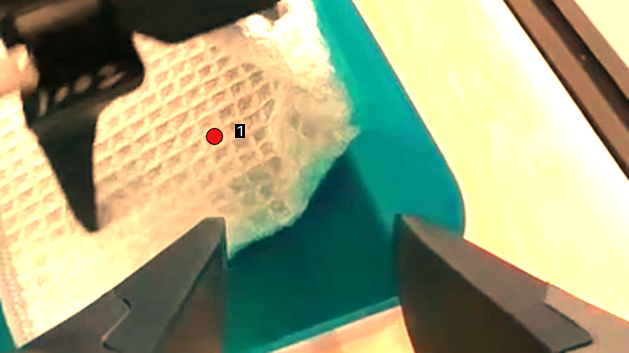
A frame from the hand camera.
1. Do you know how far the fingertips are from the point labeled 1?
8.7 cm
